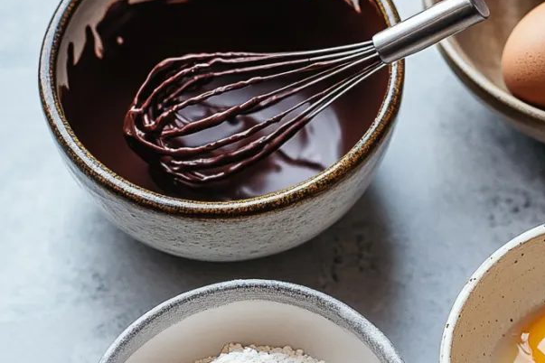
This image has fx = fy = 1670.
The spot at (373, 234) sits 69 centimetres from the camera.
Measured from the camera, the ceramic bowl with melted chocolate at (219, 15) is 70 centimetres away.
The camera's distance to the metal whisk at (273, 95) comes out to 64 centimetres.
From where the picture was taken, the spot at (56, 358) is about 66 centimetres away.
